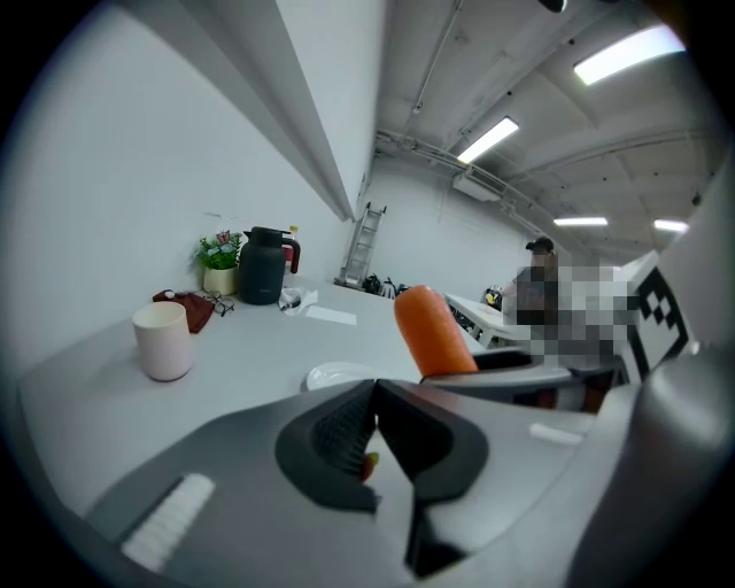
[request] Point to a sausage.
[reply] [434, 333]
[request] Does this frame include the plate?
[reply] Yep.
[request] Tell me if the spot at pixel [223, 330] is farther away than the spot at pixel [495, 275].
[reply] Nope.
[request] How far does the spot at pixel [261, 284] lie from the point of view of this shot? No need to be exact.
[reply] About 0.4 metres.
